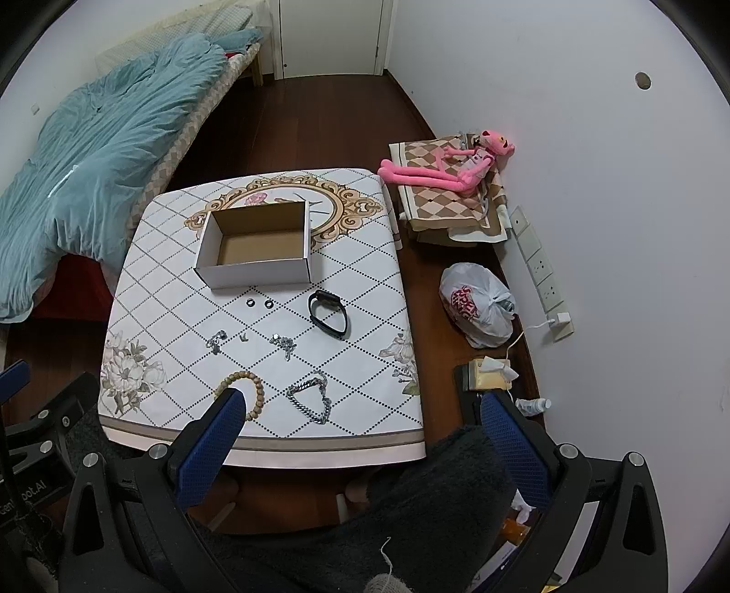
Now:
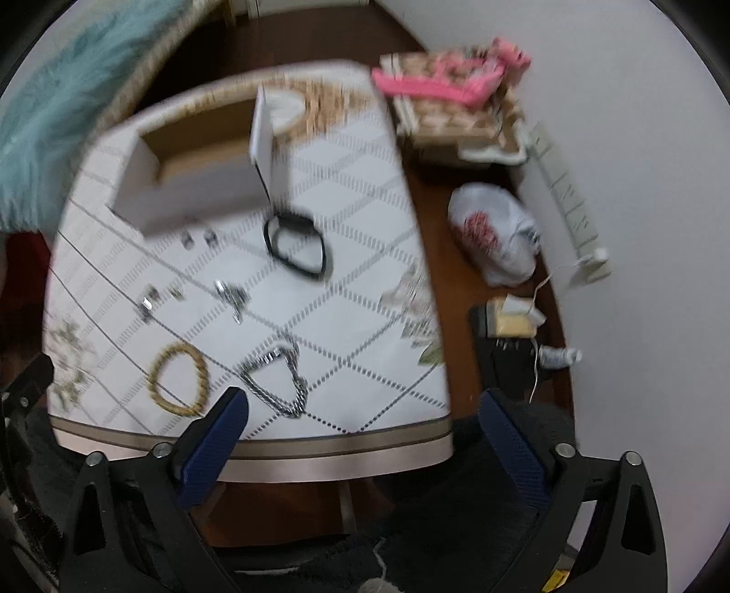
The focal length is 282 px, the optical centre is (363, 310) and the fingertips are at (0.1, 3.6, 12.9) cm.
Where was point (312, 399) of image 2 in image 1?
[334, 412]
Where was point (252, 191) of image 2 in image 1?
[299, 274]
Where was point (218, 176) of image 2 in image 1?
[280, 264]
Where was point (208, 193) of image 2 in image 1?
[270, 272]
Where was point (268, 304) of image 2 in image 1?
[307, 351]
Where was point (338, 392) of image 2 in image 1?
[351, 409]
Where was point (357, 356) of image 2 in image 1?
[364, 386]
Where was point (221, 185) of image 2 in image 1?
[280, 269]
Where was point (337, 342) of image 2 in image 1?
[352, 377]
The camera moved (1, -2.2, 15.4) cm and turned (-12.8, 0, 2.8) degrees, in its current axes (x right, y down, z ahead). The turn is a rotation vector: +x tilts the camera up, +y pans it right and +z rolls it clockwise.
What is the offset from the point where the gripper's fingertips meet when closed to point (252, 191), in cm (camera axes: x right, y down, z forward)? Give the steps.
In image 1: (299, 274)
Lens distortion: too large to triangulate
Depth ≈ 25.4 cm
Right of the camera ≈ -11.3 cm
Down from the camera ≈ -12.1 cm
From the fingertips = (right, down, depth) − fingertips = (-11.3, -12.1, 25.4) − (0.1, 3.6, 12.9) = (-11.4, -15.7, 12.5) cm
Between the fingers? no
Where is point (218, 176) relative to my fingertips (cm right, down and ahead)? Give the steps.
In image 1: (280, 264)
Lens distortion: too large to triangulate
Depth ≈ 21.7 cm
Right of the camera ≈ -13.6 cm
Down from the camera ≈ -12.5 cm
From the fingertips = (right, down, depth) − fingertips = (-13.6, -12.5, 21.7) − (0.1, 3.6, 12.9) = (-13.7, -16.1, 8.8) cm
Between the fingers? no
